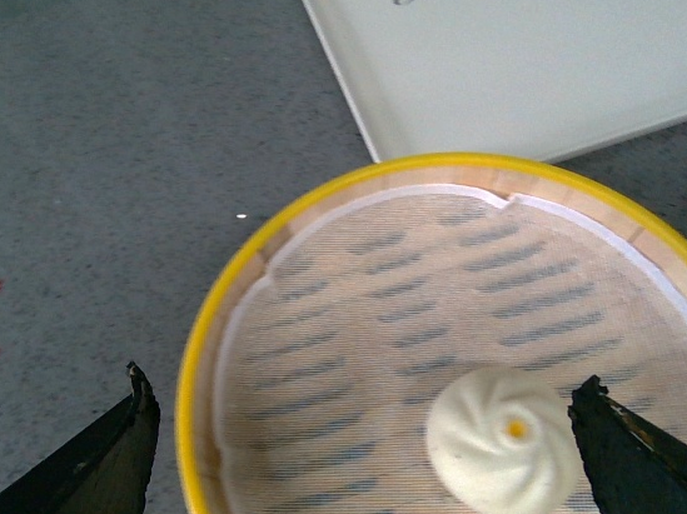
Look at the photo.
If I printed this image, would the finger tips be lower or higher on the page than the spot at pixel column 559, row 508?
The finger tips are higher in the image.
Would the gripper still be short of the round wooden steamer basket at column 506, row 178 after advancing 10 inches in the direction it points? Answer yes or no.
No
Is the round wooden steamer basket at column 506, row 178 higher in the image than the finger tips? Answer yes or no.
Yes.
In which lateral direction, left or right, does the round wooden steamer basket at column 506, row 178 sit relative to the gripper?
From what I can see, right.
